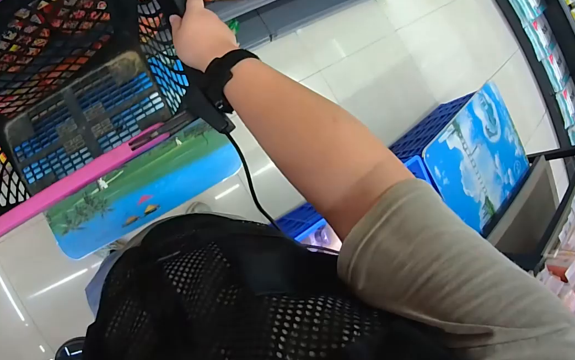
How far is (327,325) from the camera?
0.698 ft

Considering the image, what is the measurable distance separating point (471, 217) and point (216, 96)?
1323mm

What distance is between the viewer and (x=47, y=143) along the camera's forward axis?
0.724 m

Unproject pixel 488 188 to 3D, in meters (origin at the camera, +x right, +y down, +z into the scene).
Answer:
(0.933, 0.078, 1.373)

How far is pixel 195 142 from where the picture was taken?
90.8 centimetres

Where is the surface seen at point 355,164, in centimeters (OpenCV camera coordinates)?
(6.0, -1.3, 29.2)

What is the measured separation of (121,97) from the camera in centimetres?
79.3

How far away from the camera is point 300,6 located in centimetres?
140.1

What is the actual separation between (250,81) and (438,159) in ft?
3.643

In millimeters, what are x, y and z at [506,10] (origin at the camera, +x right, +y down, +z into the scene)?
(1855, -1234, 2075)

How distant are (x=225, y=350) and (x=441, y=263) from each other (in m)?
0.163

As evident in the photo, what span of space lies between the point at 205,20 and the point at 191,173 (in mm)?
555

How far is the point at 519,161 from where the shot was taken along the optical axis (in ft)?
4.795

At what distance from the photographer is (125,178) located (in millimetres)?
846

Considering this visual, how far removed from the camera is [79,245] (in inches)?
31.68

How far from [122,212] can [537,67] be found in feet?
9.901

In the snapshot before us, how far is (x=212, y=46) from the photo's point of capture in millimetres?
380
